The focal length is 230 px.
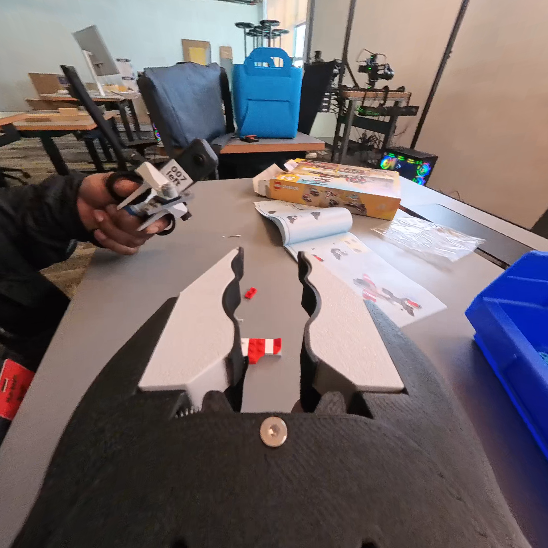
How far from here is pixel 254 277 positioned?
1.025 ft

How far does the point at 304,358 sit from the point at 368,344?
0.022m

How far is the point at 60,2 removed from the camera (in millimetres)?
4309

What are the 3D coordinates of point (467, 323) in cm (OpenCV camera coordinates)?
(22.0, 5.6, 26.1)

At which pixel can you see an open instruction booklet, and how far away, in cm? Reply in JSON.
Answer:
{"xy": [341, 255], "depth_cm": 35.7}

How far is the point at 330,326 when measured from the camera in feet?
0.271

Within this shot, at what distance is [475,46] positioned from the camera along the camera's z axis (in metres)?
2.096

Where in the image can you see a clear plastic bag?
(427, 237)

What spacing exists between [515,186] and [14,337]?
3.090 metres

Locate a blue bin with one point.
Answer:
(516, 326)

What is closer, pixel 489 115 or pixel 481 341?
pixel 481 341

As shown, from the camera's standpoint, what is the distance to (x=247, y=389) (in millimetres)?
198

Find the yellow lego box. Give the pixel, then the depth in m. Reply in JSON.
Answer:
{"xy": [335, 189], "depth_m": 0.463}

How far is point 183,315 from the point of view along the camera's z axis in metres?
0.085

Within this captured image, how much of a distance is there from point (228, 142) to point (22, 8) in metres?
6.894

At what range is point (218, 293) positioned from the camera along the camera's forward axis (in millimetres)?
96

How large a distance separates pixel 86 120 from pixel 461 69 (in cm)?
358.0

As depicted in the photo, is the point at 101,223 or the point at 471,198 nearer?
the point at 101,223

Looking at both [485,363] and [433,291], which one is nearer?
[485,363]

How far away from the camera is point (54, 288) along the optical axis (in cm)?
31.7

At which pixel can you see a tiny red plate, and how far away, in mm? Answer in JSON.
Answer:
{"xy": [251, 293], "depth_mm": 282}

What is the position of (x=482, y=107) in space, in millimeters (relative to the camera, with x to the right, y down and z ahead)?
(1934, -1550, 2136)

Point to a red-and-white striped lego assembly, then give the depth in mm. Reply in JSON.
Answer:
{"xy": [262, 350], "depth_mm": 219}
